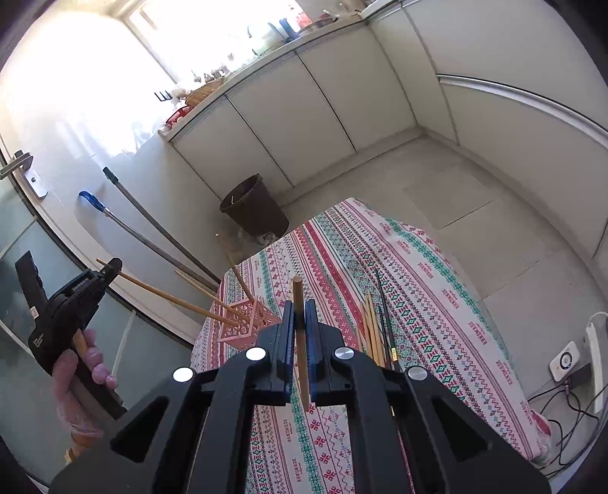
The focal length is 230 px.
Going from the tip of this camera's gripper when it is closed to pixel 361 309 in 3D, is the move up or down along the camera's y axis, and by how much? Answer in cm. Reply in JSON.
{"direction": "down", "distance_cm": 6.1}

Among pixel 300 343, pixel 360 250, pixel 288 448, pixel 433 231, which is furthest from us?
pixel 433 231

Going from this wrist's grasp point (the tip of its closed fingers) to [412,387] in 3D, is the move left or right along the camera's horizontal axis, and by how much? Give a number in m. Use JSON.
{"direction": "right", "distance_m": 0.034}

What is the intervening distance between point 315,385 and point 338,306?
348mm

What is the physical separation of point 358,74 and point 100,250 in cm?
125.4

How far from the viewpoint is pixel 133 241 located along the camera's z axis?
653 millimetres

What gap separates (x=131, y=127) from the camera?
79.3 cm

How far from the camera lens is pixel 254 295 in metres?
0.55

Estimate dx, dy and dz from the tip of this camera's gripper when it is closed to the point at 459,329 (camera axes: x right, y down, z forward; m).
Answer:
(0.217, 0.071, 0.124)

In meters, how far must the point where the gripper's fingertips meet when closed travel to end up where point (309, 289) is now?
0.34

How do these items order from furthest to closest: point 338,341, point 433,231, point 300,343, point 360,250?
point 433,231
point 360,250
point 300,343
point 338,341

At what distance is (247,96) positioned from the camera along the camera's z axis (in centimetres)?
94.2

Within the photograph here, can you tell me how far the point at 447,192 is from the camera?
2.500 feet

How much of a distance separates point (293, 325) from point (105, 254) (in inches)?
23.82

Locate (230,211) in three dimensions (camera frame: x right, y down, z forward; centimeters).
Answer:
(-33.0, -19.0, 106.6)

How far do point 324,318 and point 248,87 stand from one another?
1.08 m

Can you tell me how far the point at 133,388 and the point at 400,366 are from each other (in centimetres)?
54.1

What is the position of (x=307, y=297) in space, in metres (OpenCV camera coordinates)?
(0.015, 0.091, 0.455)

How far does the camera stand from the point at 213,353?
492 millimetres

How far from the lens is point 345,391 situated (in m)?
0.06

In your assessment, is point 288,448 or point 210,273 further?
point 210,273

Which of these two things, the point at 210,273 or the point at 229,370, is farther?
the point at 210,273

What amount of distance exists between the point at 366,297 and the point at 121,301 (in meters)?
0.57

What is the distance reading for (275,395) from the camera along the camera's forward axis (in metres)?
0.07

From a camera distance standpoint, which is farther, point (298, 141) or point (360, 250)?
point (298, 141)

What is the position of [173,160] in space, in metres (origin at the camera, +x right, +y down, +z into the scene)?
(-0.662, -0.473, 1.034)

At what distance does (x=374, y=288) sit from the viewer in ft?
1.28
